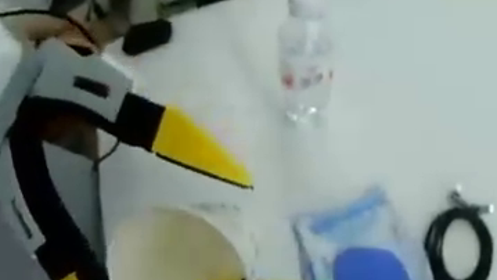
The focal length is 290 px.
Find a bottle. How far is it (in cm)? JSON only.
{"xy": [303, 38], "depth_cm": 25.5}
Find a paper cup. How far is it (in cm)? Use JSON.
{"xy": [168, 252], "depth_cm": 12.9}
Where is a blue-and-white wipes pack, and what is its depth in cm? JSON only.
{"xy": [366, 266], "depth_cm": 26.4}
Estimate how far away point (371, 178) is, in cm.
32.0
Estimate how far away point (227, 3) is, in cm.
51.7
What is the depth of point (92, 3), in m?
1.352
